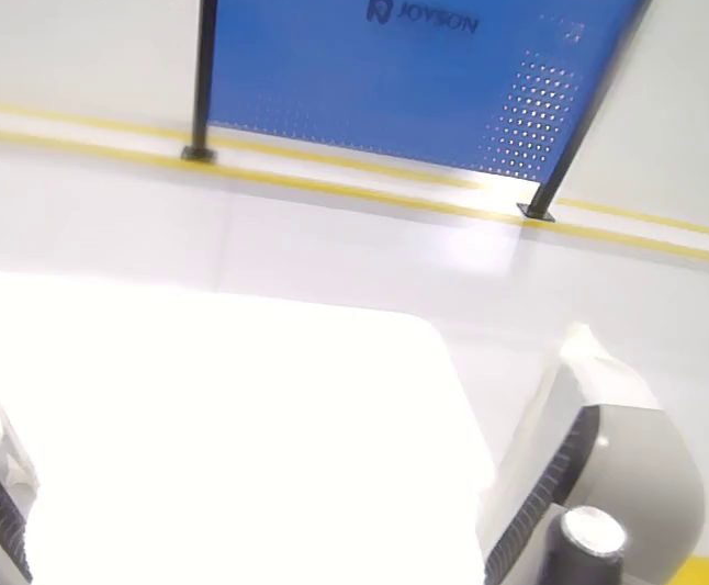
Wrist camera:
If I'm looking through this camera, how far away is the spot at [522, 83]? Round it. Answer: 2.18 meters.
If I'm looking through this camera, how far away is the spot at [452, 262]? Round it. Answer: 1.97 meters.
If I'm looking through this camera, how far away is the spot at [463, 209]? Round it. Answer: 2.34 meters.
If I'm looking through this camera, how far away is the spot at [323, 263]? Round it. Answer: 1.76 meters.
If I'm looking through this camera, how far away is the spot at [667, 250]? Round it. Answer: 2.52 meters.
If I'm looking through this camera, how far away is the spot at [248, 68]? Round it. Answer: 2.04 meters.
